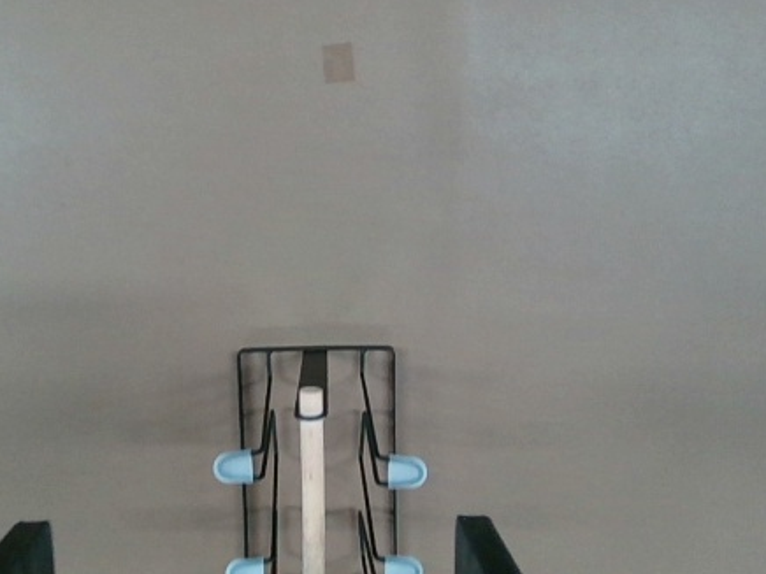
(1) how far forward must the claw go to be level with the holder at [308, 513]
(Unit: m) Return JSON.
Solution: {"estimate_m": 0.234}
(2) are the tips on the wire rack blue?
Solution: yes, light blue
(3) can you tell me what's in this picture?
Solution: a black wire rack with light blue tips and a pale wooden stick in the middle sits on a plain greyish surface, with dark gripper fingers at the bottom edge.
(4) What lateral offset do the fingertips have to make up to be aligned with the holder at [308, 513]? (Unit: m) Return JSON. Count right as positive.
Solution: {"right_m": 0.014}
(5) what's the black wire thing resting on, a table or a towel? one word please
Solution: table
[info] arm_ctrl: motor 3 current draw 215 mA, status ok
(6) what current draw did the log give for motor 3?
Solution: 215 mA
